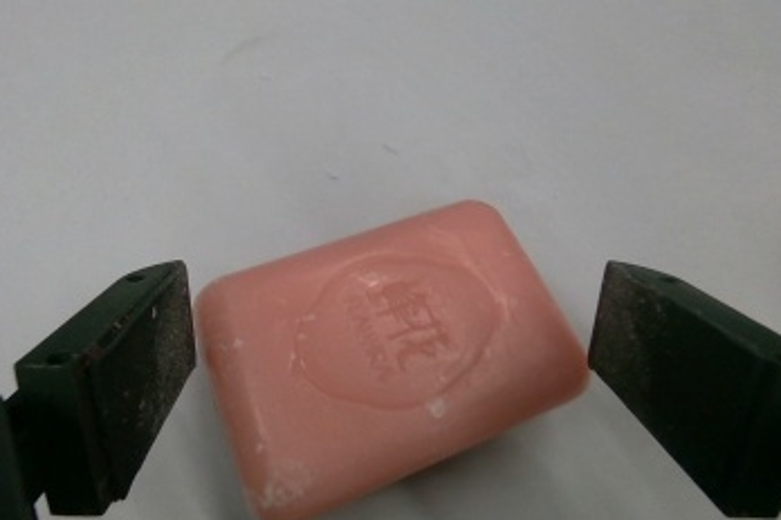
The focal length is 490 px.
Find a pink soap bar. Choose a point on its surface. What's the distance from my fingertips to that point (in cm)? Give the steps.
Where the fingertips would meet: at (389, 306), depth ≈ 11.2 cm
Pink soap bar: at (389, 344), depth ≈ 8.9 cm
Forward = object depth − fingertip depth = 8.9 − 11.2 = -2.3 cm
Right of the fingertips ≈ -0.2 cm
Down from the fingertips ≈ 0.5 cm
Total distance = √(forward² + right² + down²) = √((-2.3)² + (-0.2)² + 0.5²) = 2.4 cm
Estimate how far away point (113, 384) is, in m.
0.069
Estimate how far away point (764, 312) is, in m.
0.141
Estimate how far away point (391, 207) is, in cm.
15.1
